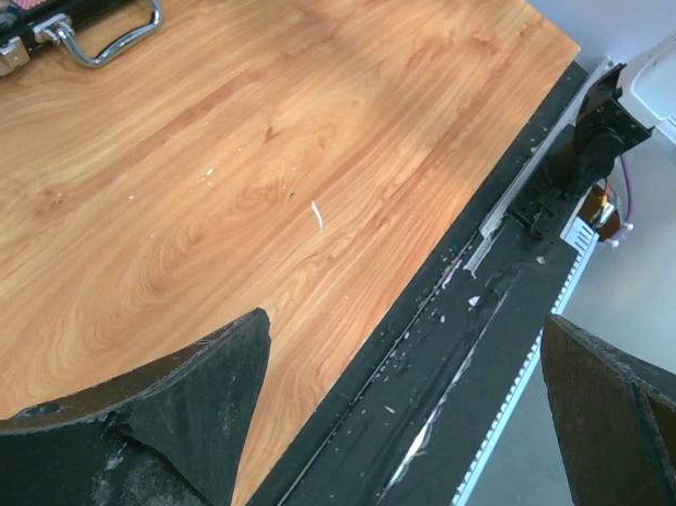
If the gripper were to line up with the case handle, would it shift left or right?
Left.

